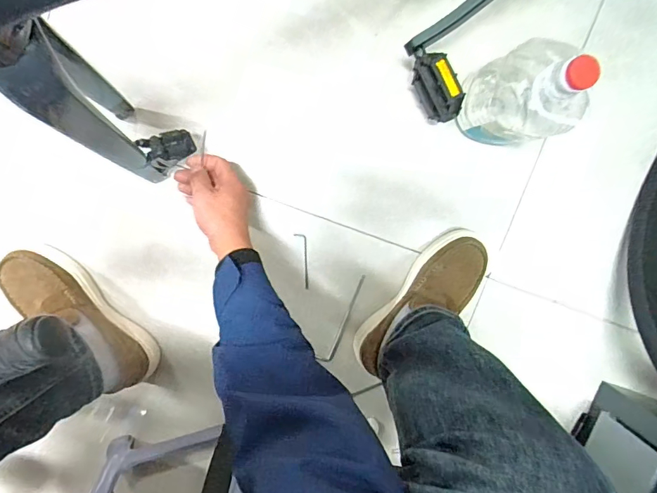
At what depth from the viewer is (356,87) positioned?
2.267 feet

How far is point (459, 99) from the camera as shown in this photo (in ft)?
1.85

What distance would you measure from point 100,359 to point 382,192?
19.26 inches

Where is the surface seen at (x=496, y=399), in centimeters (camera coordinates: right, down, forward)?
(14.2, 12.9, 37.5)

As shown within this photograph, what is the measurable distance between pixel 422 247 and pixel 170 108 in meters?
0.45

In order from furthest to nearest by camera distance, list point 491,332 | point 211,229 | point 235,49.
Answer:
point 491,332
point 235,49
point 211,229

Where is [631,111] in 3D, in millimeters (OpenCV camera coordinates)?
(510, -226, 745)

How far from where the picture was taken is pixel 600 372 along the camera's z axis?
2.513 ft

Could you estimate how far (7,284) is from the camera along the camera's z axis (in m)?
0.64

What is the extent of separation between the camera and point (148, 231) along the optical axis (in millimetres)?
679

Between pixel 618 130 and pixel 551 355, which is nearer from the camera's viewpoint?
pixel 618 130

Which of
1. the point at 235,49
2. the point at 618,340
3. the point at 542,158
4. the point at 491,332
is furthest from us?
the point at 491,332

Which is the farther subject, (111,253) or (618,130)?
(618,130)

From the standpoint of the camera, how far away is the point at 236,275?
1.657 feet

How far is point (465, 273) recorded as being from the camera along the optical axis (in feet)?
2.22

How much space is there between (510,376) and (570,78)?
32.1 centimetres

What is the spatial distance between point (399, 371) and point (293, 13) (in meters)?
0.53

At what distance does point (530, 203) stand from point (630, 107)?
9.64 inches

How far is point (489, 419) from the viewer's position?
333 millimetres

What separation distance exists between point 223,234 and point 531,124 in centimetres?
49.0

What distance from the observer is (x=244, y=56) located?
67.4 centimetres

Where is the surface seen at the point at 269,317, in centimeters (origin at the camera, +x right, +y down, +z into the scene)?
(-6.6, 7.9, 49.4)

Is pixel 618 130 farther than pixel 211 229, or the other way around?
pixel 618 130
